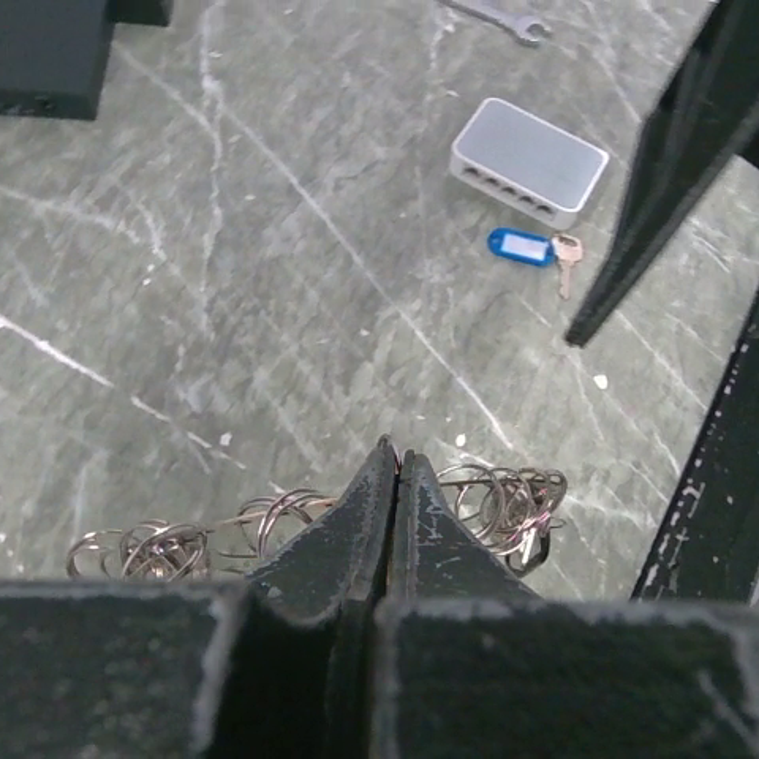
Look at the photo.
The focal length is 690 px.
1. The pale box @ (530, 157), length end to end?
0.105 metres
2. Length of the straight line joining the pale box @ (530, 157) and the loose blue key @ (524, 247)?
0.070 metres
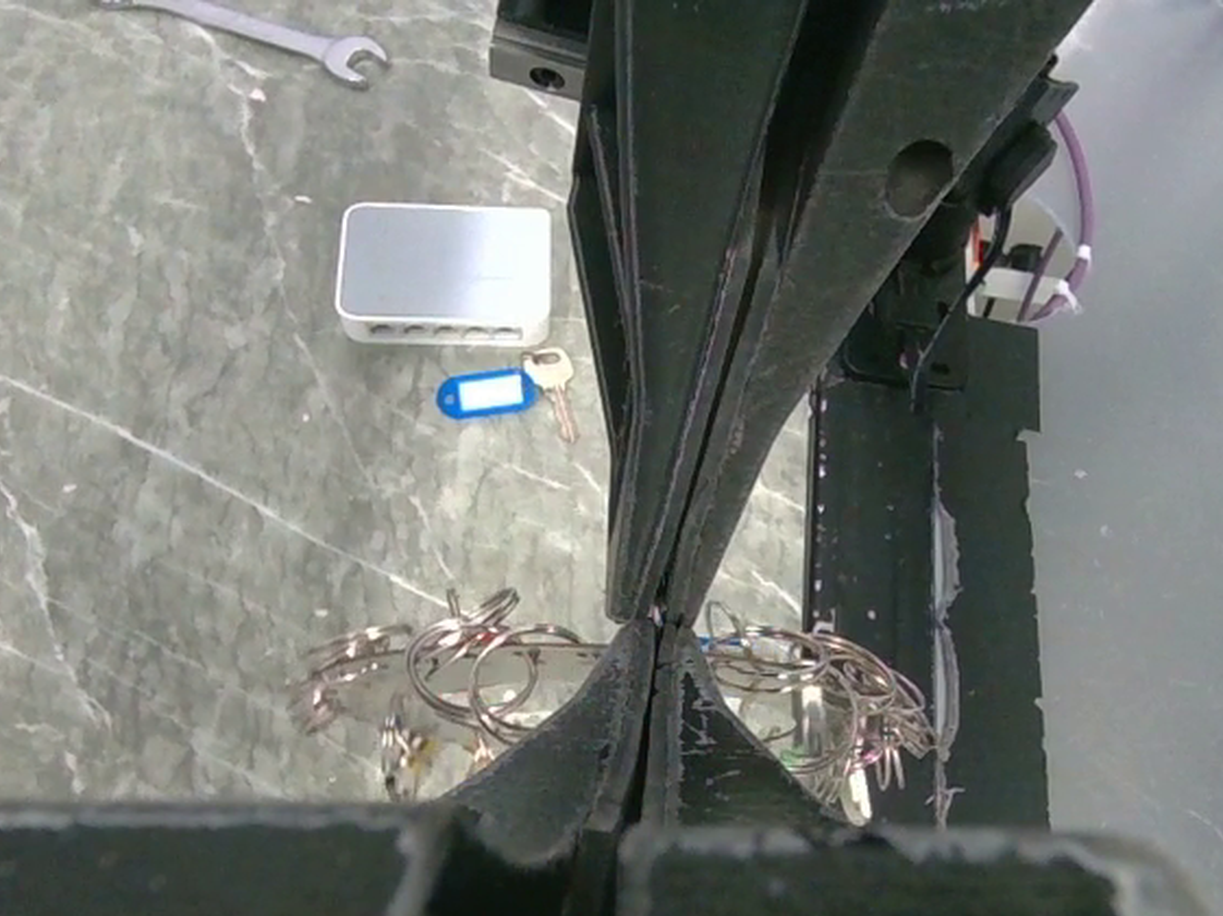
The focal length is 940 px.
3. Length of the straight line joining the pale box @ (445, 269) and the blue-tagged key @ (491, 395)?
0.067 metres
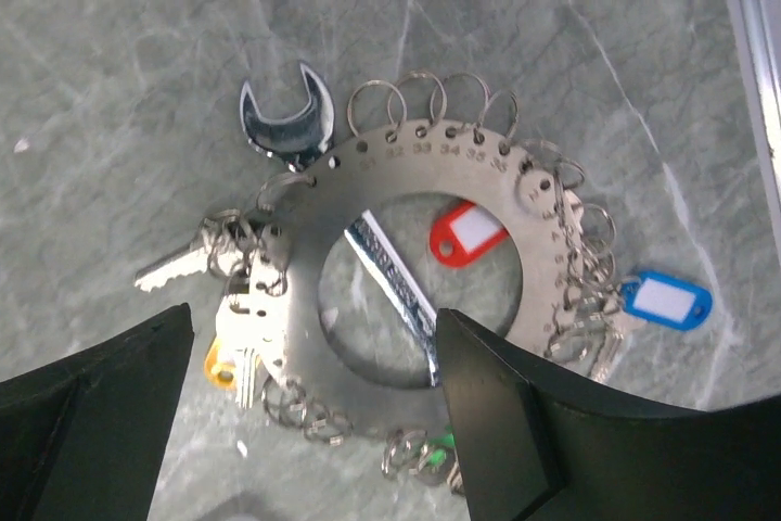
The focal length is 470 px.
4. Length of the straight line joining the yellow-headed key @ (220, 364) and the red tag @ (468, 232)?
0.117 metres
